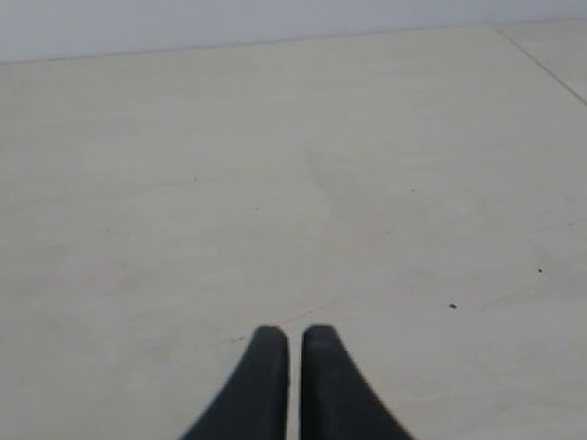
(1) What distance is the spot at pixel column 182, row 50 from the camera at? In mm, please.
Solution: 658 millimeters
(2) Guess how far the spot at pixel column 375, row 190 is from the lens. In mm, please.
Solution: 449 millimeters
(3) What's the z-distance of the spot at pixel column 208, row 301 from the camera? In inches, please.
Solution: 14.4 inches
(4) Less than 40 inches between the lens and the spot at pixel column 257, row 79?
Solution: Yes
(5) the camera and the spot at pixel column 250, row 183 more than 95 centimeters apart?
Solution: No
